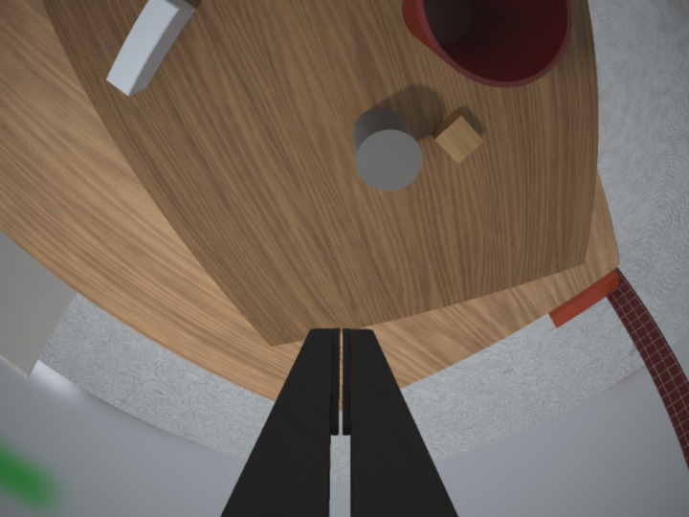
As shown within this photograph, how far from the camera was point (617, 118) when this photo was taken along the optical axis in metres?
0.988

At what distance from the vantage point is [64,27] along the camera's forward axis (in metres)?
0.158

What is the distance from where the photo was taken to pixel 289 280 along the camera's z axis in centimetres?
35.6

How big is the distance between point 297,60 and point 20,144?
34.3cm

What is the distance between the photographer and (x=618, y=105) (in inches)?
37.40

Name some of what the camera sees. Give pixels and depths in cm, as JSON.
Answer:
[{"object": "block", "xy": [456, 137], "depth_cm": 23.2}, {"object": "cup", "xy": [493, 36], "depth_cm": 15.8}, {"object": "cylinder", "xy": [386, 149], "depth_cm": 19.7}]

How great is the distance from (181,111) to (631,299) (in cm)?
187.4

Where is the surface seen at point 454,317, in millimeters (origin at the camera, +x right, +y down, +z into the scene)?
(143, 77, 402)

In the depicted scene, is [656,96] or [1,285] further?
[1,285]

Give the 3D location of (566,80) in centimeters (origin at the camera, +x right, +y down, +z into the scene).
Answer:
(19.4, -15.5, 20.5)

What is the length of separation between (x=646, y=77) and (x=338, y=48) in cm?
164.4

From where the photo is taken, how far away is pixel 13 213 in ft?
0.923

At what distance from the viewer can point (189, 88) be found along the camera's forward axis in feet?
0.714

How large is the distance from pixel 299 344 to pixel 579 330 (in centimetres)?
247.8

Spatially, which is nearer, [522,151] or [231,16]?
[231,16]

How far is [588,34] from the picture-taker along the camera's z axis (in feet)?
0.567

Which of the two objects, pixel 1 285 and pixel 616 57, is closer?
pixel 616 57

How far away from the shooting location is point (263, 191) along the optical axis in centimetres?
28.3
